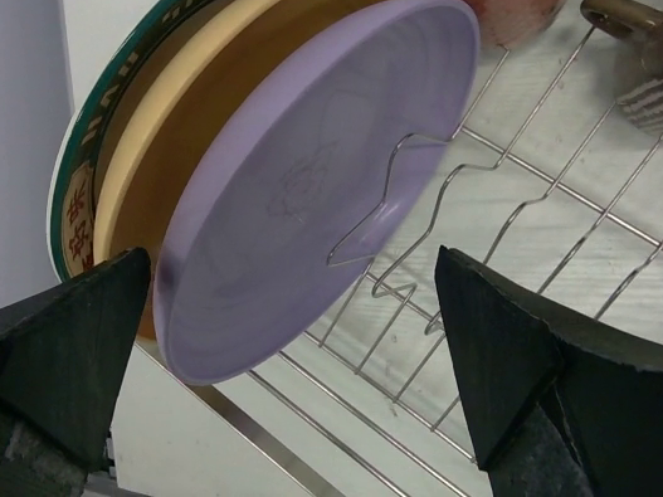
remaining end effector advance to the rack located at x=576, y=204? In m, please. Answer: Close to 0.107 metres.
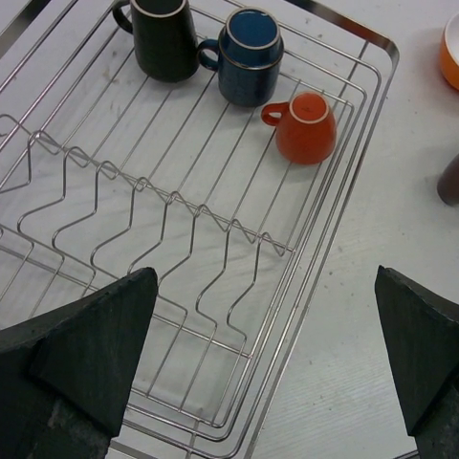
remaining end effector advance to the black mug located at x=163, y=32? In m, please. Answer: Close to 0.284 metres.
